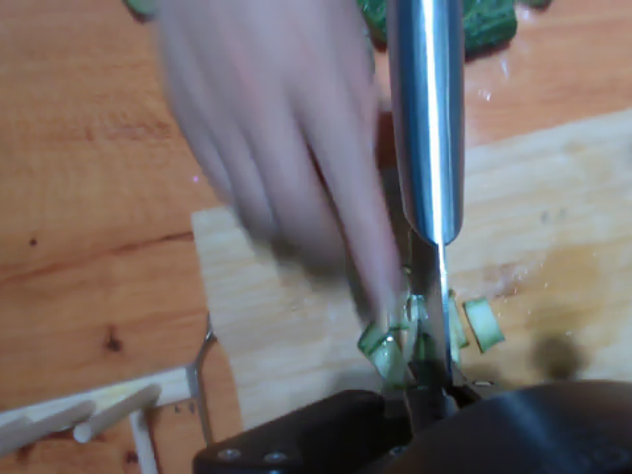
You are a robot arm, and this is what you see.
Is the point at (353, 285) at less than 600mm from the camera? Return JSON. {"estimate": true}
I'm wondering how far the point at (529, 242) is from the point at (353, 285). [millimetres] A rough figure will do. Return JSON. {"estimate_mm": 108}
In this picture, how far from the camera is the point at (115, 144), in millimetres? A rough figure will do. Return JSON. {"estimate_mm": 402}
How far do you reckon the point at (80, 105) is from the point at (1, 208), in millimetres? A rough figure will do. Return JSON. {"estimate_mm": 87}
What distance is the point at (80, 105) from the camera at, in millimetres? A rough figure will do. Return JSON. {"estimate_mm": 407}
